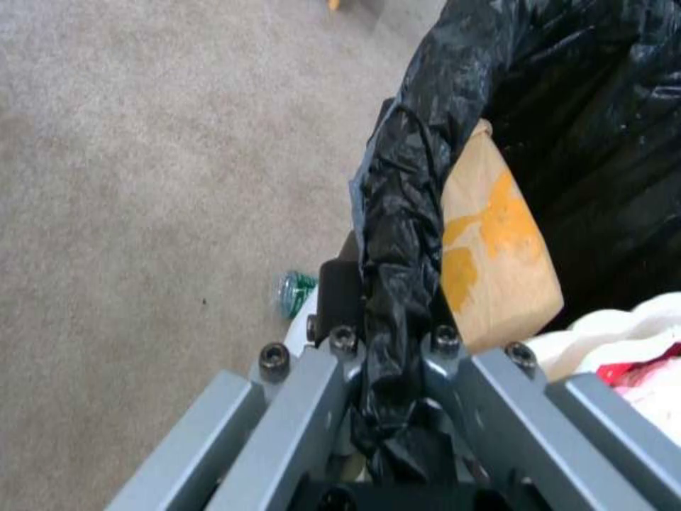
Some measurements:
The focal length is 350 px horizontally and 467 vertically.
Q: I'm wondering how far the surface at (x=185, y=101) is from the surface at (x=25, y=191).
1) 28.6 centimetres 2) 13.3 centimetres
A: 1
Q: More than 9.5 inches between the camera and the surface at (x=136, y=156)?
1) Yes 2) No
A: 1
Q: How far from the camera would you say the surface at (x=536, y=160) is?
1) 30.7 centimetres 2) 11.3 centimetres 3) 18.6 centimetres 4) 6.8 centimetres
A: 3
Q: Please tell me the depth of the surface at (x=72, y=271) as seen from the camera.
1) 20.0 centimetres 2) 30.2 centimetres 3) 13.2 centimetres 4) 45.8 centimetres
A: 4
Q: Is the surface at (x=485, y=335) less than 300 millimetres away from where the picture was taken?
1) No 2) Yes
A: 2
